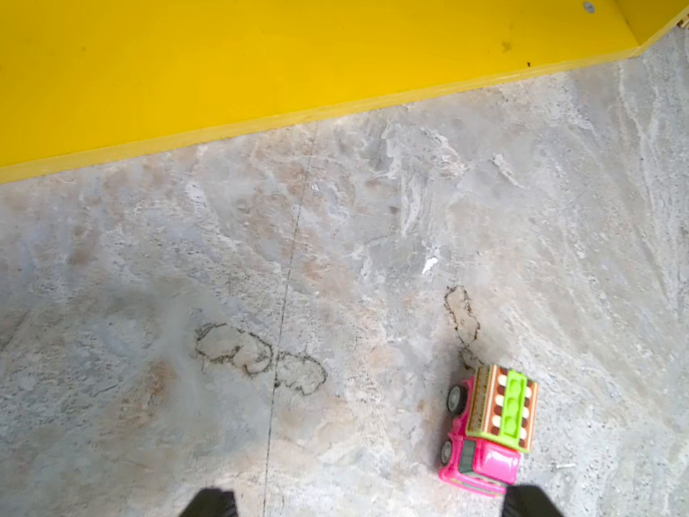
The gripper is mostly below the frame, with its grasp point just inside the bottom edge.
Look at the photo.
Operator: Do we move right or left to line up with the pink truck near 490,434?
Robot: right
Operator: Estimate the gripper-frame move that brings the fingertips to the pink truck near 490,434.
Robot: 5.0 centimetres right; 6.6 centimetres down; 7.8 centimetres forward
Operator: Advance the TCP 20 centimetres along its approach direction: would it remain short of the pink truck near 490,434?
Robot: no
